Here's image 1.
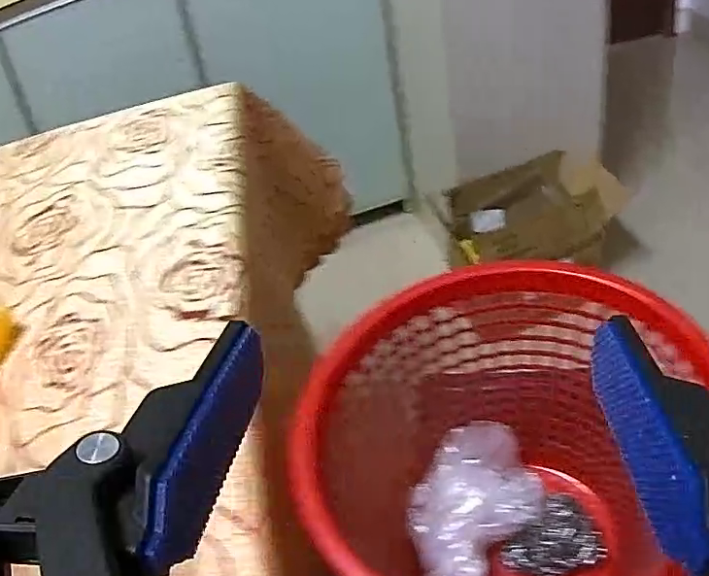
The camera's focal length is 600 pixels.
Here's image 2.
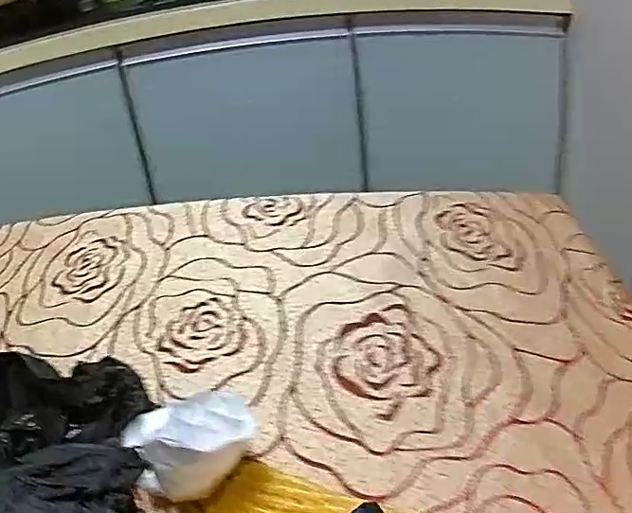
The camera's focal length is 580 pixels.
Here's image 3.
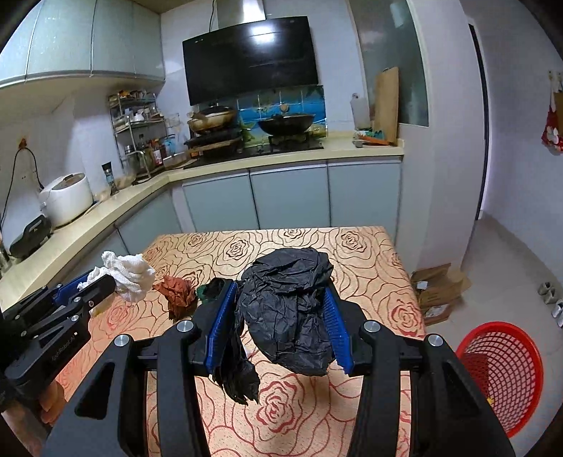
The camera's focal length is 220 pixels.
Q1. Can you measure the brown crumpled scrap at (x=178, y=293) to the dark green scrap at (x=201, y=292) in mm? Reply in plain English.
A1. Somewhere around 39 mm.

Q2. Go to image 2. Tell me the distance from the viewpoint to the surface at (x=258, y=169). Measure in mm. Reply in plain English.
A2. Around 966 mm.

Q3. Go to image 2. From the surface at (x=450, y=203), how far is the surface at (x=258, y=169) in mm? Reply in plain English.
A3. Somewhere around 588 mm.

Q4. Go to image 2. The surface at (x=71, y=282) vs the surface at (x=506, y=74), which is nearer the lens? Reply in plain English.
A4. The surface at (x=71, y=282), it seems.

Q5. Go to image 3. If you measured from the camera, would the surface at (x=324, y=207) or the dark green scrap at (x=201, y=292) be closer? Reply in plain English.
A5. The nearer one is the dark green scrap at (x=201, y=292).

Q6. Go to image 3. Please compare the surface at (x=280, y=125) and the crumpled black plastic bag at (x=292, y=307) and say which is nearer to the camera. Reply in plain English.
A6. Looks like the crumpled black plastic bag at (x=292, y=307).

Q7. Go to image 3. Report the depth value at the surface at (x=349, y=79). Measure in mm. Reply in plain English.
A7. Somewhere near 1197 mm.

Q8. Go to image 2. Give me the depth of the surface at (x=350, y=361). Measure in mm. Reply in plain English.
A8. It's about 283 mm away.

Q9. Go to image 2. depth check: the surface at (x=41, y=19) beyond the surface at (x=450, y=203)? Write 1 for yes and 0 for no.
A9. 1

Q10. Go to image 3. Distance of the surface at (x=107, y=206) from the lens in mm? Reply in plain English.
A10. 716 mm.

